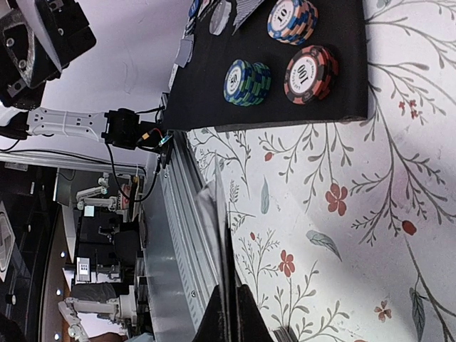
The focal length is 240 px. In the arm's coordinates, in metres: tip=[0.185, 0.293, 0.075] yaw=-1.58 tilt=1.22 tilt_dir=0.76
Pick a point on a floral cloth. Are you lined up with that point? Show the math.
Floral cloth: at (343, 208)
Going straight down, the gripper lands at: (336, 273)
Offset right in the image ~ 0.009 m
Offset up in the image ~ 0.038 m
Image right, in the arm's axes = (cos(yaw), sin(yaw)) = (cos(-1.58), sin(-1.58)) = (-0.009, -1.000)
Image up, in the arm's axes = (-sin(yaw), cos(yaw)) = (1.000, -0.009)
Move = offset right * image right + offset up * image up = 0.009 * (-0.009, -1.000) + 0.038 * (1.000, -0.009) = (0.038, -0.009) m
Goal = tip + move = (0.185, 0.293) + (0.038, -0.009) = (0.223, 0.284) m
Distance to move = sqrt(0.038**2 + (-0.009)**2) = 0.039 m
Lined up (within 0.02 m)? 0.039 >= 0.02, so no
